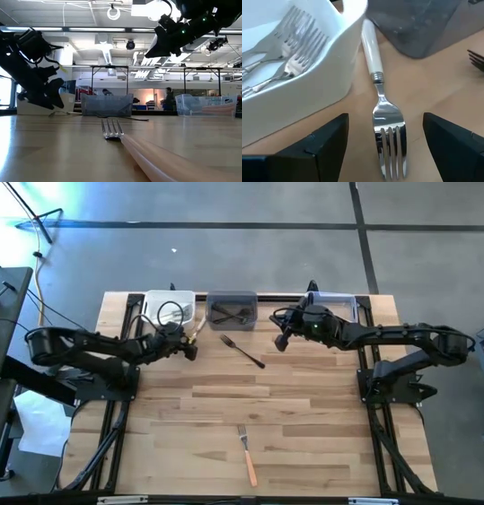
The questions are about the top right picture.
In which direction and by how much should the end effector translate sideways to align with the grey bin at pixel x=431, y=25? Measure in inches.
1.7 to the right
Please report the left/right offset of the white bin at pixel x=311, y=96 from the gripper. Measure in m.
0.054 to the left
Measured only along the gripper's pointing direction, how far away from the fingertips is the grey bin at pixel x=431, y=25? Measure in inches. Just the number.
2.6
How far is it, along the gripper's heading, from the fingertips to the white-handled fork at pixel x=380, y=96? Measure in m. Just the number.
0.043
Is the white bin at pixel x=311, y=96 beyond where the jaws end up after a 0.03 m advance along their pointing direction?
nope
